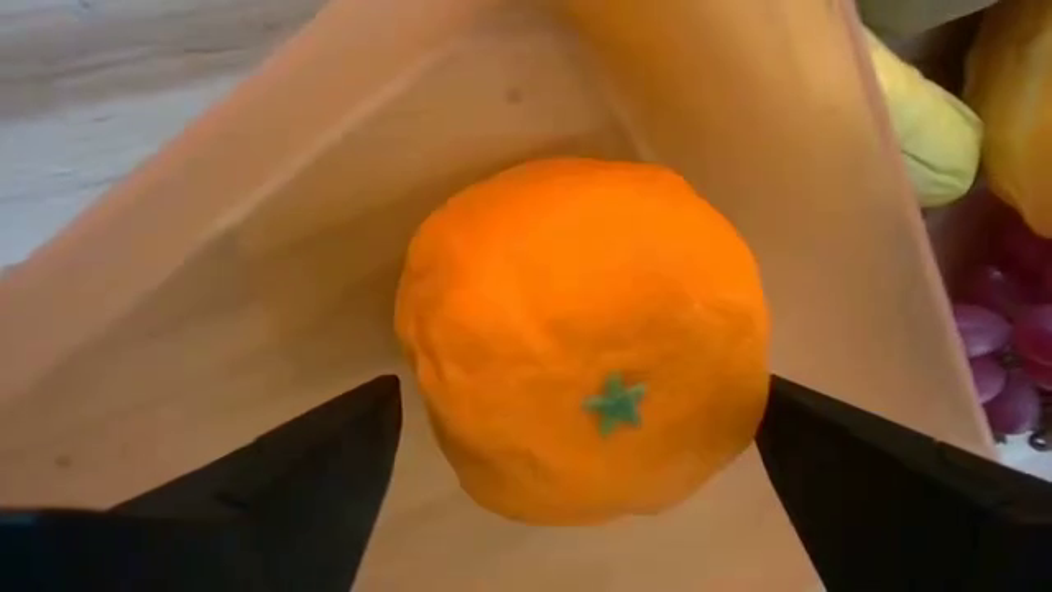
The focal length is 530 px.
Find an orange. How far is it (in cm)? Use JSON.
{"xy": [587, 336], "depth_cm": 8.1}
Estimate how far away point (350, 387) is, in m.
0.132
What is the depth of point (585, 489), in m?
0.089
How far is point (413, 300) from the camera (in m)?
0.089
